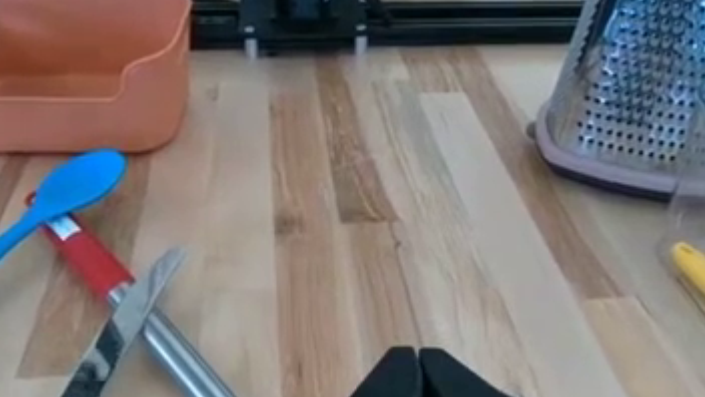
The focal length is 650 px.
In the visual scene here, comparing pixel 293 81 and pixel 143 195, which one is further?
pixel 293 81

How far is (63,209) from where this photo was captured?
0.399m

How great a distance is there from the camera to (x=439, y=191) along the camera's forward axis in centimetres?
47.4

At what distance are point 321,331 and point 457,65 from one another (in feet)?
1.246

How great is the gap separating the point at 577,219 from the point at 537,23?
0.335m

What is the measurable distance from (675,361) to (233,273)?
25.6 cm

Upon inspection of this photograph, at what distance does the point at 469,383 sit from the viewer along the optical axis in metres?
0.083

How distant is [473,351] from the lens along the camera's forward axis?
347 millimetres

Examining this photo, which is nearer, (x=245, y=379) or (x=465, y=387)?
(x=465, y=387)

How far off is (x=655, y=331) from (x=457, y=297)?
11.4cm

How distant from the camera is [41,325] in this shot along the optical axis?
35.2 cm

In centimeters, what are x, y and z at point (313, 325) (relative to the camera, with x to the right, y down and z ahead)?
(-2.2, 7.1, 35.9)

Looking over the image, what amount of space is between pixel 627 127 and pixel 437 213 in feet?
0.507

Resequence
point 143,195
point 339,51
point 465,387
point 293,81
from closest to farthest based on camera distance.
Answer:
1. point 465,387
2. point 143,195
3. point 293,81
4. point 339,51

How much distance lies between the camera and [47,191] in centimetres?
41.8

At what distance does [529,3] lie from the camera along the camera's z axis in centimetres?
76.3

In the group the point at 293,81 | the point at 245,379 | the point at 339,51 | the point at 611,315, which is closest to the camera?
the point at 245,379

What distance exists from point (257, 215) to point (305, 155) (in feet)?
0.275

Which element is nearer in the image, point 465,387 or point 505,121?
point 465,387

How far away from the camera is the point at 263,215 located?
0.441 meters

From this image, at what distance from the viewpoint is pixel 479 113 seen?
57.2 centimetres

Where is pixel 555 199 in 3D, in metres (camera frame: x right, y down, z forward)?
(0.146, 0.001, 0.469)

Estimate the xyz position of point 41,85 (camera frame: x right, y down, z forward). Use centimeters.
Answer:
(-26.8, -9.6, 57.5)
